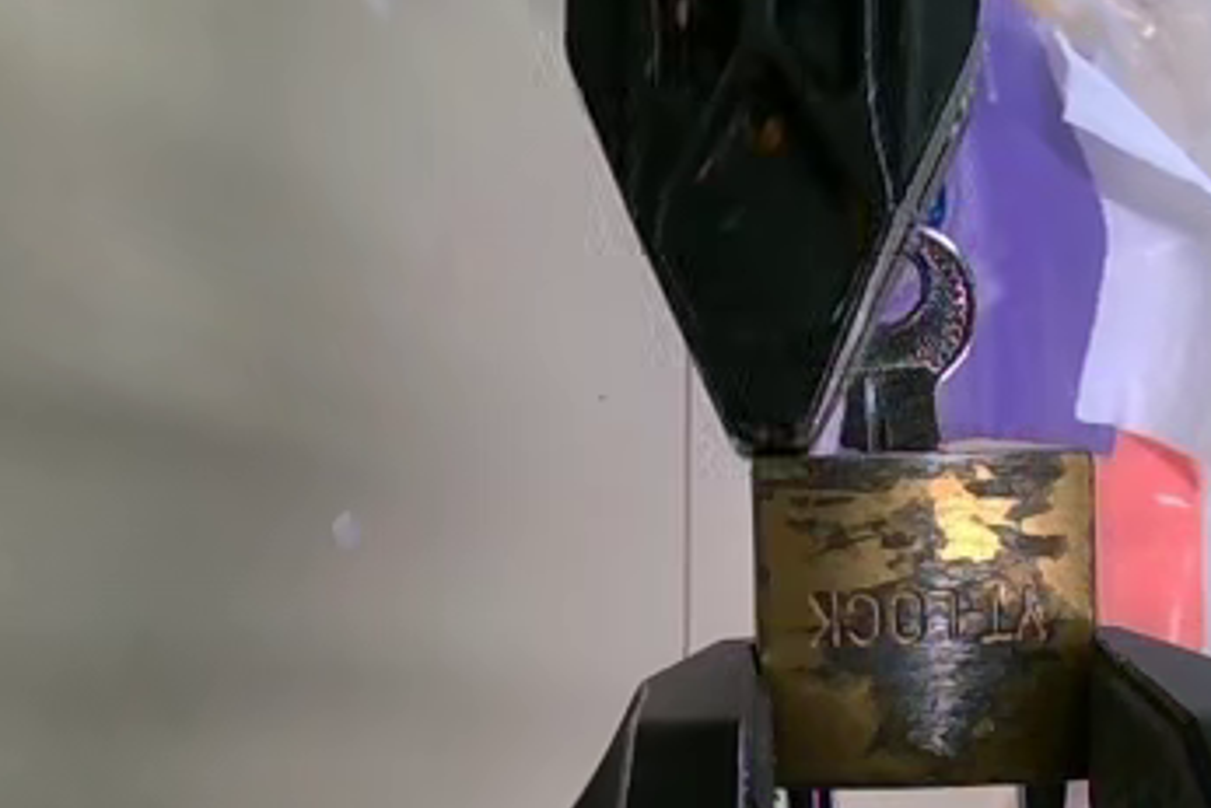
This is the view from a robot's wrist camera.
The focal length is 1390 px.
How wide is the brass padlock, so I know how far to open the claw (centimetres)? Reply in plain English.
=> The estimated width of the brass padlock is 2.4 centimetres.
